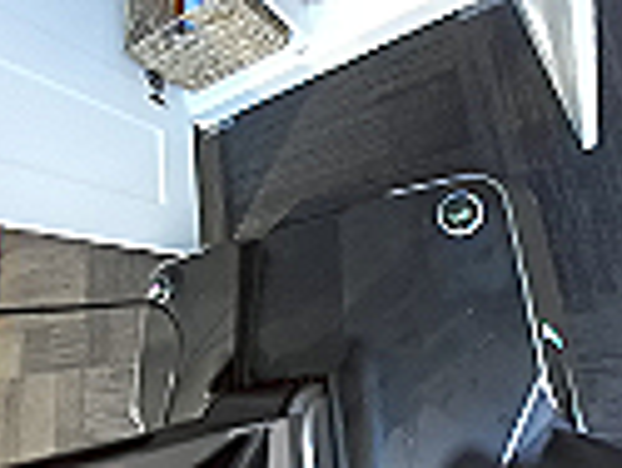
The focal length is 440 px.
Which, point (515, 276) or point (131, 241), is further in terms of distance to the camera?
point (131, 241)

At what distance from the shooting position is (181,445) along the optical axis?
368mm

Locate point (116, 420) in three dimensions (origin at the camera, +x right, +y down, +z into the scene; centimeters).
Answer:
(-52.7, 50.9, 119.8)

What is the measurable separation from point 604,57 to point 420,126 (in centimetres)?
32.9

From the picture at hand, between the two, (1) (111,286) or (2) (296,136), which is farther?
(1) (111,286)

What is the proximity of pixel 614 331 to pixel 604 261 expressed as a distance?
107mm

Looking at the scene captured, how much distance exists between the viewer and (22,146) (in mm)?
818

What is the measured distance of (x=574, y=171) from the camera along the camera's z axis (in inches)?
27.62

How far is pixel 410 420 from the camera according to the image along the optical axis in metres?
0.487

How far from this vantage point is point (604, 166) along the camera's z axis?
0.678m

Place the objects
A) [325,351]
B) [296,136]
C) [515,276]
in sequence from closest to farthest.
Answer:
[515,276] → [325,351] → [296,136]

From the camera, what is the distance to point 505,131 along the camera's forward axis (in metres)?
0.776

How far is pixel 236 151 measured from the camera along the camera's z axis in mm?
1143

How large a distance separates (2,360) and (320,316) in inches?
57.56

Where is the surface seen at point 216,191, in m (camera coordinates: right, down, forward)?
(-0.248, -0.112, 1.162)

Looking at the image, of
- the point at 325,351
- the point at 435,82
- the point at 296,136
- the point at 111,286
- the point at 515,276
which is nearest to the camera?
the point at 515,276

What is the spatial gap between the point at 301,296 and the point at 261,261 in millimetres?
113

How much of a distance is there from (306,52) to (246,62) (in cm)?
13.9

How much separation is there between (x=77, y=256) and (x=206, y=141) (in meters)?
0.597

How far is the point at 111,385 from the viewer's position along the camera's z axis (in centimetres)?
123.1

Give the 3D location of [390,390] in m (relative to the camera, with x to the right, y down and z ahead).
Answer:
(0.095, 0.187, 0.510)

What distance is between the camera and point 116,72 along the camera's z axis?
1006 millimetres

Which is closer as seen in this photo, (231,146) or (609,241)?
(609,241)
